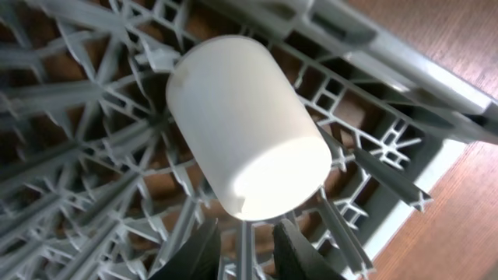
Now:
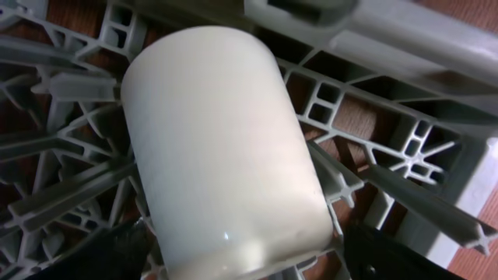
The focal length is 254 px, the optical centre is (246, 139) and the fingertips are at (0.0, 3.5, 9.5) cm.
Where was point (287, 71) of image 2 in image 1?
[304, 64]
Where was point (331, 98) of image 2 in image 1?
[335, 91]
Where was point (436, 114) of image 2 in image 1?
[412, 116]
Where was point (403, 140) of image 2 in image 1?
[384, 132]
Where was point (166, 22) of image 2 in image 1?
[212, 7]
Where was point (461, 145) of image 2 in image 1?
[425, 142]
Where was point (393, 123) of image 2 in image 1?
[378, 117]
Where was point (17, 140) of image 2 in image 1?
[75, 89]
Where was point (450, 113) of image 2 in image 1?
[422, 117]
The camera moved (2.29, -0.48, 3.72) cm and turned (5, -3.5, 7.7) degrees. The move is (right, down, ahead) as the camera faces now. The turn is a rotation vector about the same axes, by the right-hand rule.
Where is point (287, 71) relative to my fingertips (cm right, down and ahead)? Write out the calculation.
Match in image 1: (304, 64)
Lens distortion: small
Corrected for the turn = (304, 64) rotated by (-5, 3.5, -7.7) degrees = (310, 79)
Shift in x = 310 - 287 = 23 px
Pixels from centre = 310 - 246 = 64 px
Depth = (focal length × move right - pixels from centre × move ahead) / shift = (254 × 2.29 - 64 × 3.72) / 23 = (581.66 - 238.08) / 23 = 343.58 / 23 = 14.9 cm
Right of the camera = (x - centre x) × depth / focal length = (287 - 246) × 14.9 / 254 = 2.4 cm
Down from the camera = (y - centre y) × depth / focal length = (71 - 139) × 14.9 / 254 = -4.0 cm
Offset = (right, down, depth) - fingertips = (2.4, -4.0, 14.9) - (0.0, 3.5, 9.5) = (2.4, -7.5, 5.4) cm
Between the fingers? no
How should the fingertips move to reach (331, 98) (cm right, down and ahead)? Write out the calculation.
Match in image 1: (335, 91)
Lens distortion: small, but the shift is too small to rely on once the turn is undone
Depth by eye ≈ 15.4 cm
Right of the camera = (x - centre x) × depth / focal length = (331 - 246) × 15.4 / 254 = 5.2 cm
Down from the camera = (y - centre y) × depth / focal length = (98 - 139) × 15.4 / 254 = -2.5 cm
Offset = (right, down, depth) - fingertips = (5.2, -2.5, 15.4) - (0.0, 3.5, 9.5) = (5.2, -6.0, 5.9) cm
Between the fingers? no
